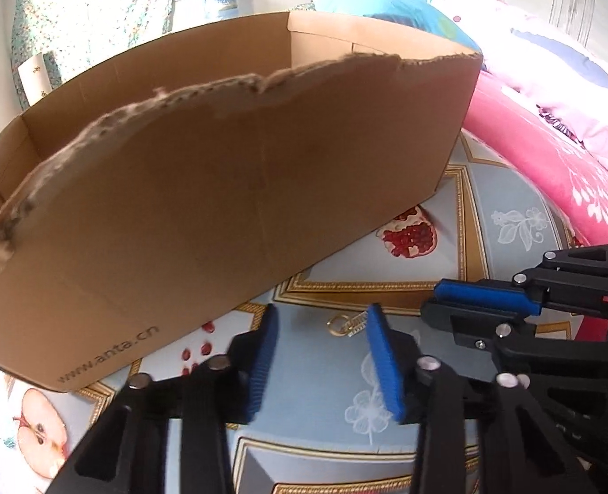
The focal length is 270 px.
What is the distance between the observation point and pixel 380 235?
0.169 metres

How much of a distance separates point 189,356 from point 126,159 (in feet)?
0.347

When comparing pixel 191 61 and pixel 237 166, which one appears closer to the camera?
pixel 237 166

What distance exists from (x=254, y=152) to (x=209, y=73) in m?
0.221

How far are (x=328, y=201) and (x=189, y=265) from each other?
6.3cm

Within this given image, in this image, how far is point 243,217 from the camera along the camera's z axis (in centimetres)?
9.5

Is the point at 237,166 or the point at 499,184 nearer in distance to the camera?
the point at 237,166

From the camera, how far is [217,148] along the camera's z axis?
0.222ft

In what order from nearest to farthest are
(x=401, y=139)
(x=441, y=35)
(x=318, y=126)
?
(x=318, y=126)
(x=401, y=139)
(x=441, y=35)

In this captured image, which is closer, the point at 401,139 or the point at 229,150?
the point at 229,150

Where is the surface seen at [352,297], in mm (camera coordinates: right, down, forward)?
(26, 27, 144)

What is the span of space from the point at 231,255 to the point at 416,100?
10.2 centimetres

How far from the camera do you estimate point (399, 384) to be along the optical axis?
7.6 centimetres

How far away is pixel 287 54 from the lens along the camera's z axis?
0.801 ft

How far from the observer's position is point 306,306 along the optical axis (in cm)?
14.2

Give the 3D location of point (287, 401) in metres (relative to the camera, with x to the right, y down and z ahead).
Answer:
(-0.009, 0.072, 0.112)

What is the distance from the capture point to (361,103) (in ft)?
0.273

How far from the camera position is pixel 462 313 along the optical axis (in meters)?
0.107

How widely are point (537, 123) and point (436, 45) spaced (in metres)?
0.291

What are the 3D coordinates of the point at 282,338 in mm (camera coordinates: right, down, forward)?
(-11, 46, 131)

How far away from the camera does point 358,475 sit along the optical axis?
0.088 m

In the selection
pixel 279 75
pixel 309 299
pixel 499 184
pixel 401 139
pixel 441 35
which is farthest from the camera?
pixel 441 35

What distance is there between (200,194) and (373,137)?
6.9 centimetres
